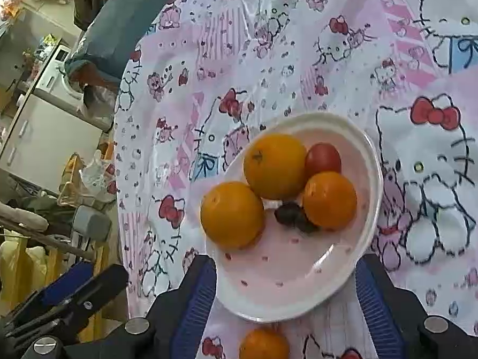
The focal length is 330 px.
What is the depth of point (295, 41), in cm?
37.8
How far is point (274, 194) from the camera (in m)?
0.300
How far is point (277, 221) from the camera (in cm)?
29.9
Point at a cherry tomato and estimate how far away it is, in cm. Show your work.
Location: (323, 157)
Edges: (305, 162), (339, 155)
Size in pixels = √((339 − 305)² + (162 − 155)²) = 35 px
Actual size ≈ 3.0 cm
Distance = focal length × actual size / size in pixels = 330 × 3.0 / 35 = 28.3 cm
